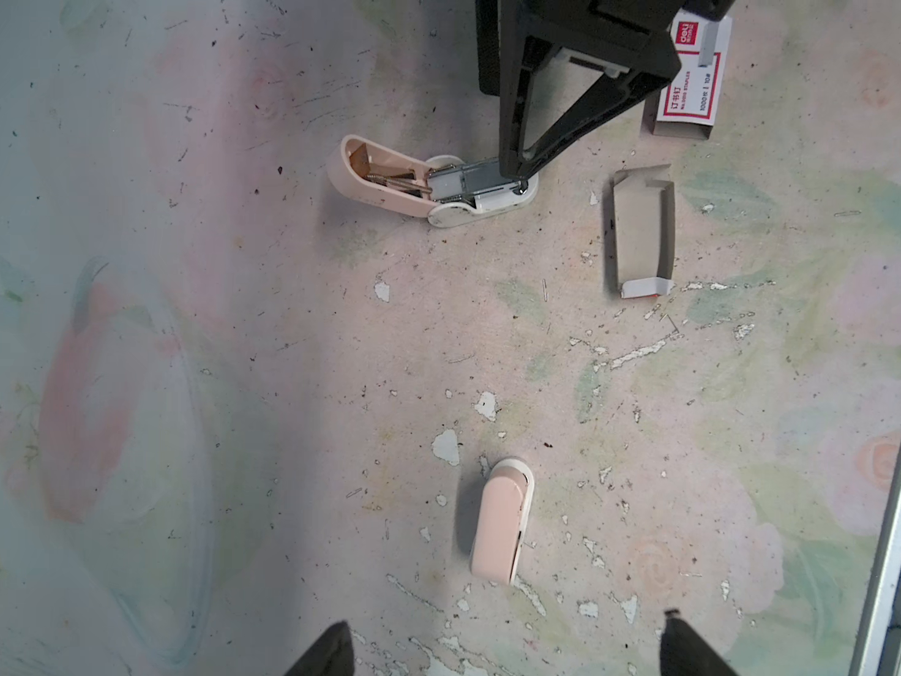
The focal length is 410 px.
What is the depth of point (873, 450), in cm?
22.5
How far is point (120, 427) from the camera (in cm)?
29.3
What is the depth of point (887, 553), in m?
0.227
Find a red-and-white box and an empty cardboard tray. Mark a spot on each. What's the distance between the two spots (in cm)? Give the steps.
Red-and-white box: at (692, 78), depth ~ 21.7 cm
Empty cardboard tray: at (643, 231), depth ~ 23.6 cm
Gap across the image ~ 7.1 cm
Depth gap = 23.6 - 21.7 = 1.9 cm
Total distance = sqrt(gap across the image**2 + depth gap**2) = sqrt(7.1**2 + 1.9**2) = 7.3 cm
